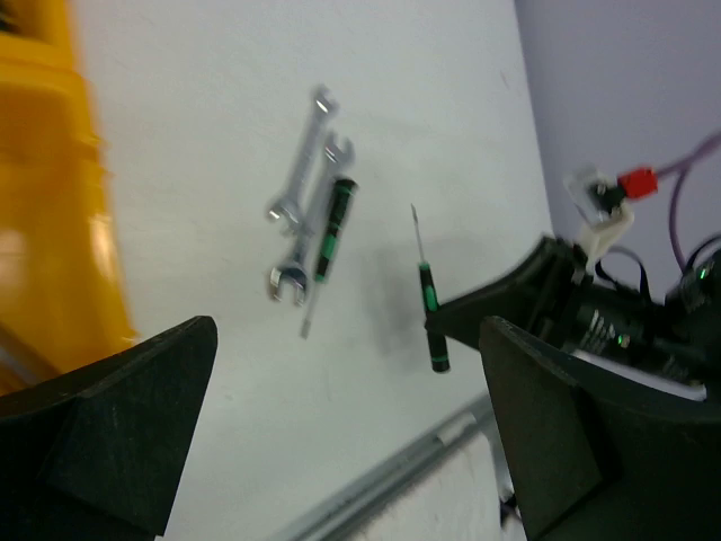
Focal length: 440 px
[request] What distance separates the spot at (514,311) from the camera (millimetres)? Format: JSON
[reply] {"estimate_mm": 341}
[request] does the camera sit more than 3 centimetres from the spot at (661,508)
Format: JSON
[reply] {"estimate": true}
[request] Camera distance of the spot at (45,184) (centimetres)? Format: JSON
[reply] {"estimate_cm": 21.5}
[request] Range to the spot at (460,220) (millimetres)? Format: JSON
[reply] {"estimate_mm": 547}
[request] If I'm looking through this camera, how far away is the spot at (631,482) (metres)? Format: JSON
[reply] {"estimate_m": 0.066}
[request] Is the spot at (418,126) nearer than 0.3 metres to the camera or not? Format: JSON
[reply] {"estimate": false}
